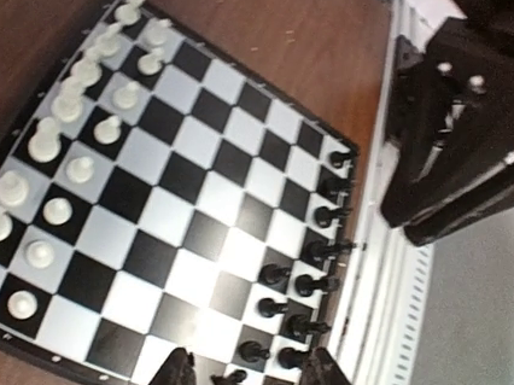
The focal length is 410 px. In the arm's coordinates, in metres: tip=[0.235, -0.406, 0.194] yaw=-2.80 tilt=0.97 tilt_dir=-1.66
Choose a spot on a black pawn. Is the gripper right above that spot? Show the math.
Black pawn: at (305, 285)
Where the gripper would land: (111, 337)
Gap right in the image ≈ 0.144 m
Gap up in the image ≈ 0.042 m
Image right, in the arm's axes = (cos(yaw), sin(yaw)) = (cos(-2.80), sin(-2.80)) = (-0.942, -0.335)
Image up, in the arm's axes = (-sin(yaw), cos(yaw)) = (0.335, -0.942)
Move = gap right × image right + gap up × image up = 0.144 × (-0.942, -0.335) + 0.042 × (0.335, -0.942) = (-0.122, -0.088) m
Target = tip + move = (0.235, -0.406) + (-0.122, -0.088) = (0.113, -0.494) m
Length of the move = √((-0.122)² + (-0.088)²) = 0.150 m
Lined up (within 0.02 m)? 0.150 ≥ 0.02, so no
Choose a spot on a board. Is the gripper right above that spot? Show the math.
Board: at (204, 194)
Where the gripper would land: (111, 337)
Gap right in the image ≈ 0.058 m
Gap up in the image ≈ 0.104 m
Image right, in the arm's axes = (cos(yaw), sin(yaw)) = (cos(-2.80), sin(-2.80)) = (-0.942, -0.335)
Image up, in the arm's axes = (-sin(yaw), cos(yaw)) = (0.335, -0.942)
Move = gap right × image right + gap up × image up = 0.058 × (-0.942, -0.335) + 0.104 × (0.335, -0.942) = (-0.020, -0.117) m
Target = tip + move = (0.235, -0.406) + (-0.020, -0.117) = (0.215, -0.523) m
Length of the move = √((-0.020)² + (-0.117)²) = 0.119 m
Lined up (within 0.02 m)? 0.119 ≥ 0.02, so no
